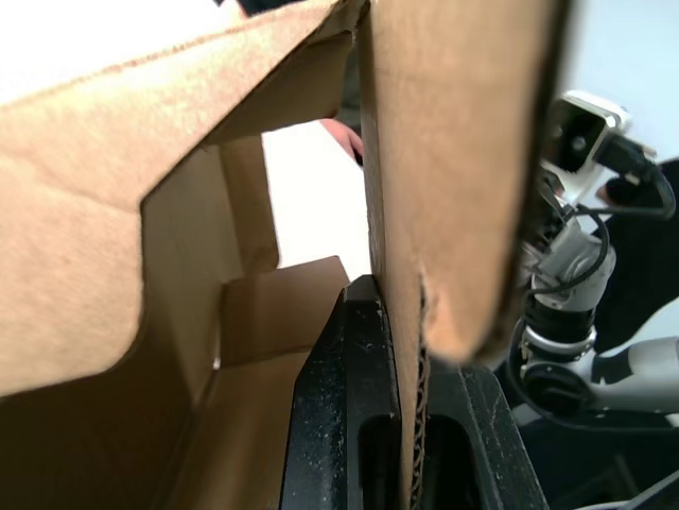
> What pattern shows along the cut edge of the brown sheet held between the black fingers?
Wavy corrugated ridges
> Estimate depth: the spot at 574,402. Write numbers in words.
Fifteen inches.
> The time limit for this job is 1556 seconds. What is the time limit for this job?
1556 seconds
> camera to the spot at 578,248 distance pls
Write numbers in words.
Twelve inches.
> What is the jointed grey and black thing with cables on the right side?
A robot arm
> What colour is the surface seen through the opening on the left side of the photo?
White
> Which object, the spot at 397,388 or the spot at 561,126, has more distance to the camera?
The spot at 561,126.
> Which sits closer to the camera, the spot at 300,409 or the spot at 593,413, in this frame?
The spot at 300,409.
